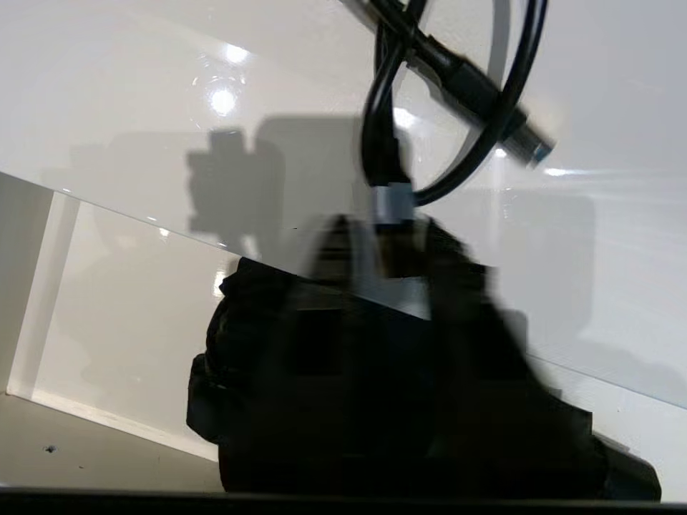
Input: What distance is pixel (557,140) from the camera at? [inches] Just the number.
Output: 5.1
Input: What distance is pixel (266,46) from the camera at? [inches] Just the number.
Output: 4.9
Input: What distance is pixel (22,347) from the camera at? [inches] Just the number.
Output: 11.0
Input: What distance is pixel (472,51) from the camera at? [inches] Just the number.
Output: 4.8
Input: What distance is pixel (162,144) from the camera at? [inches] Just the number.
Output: 5.0
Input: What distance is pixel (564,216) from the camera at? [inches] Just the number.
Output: 5.2
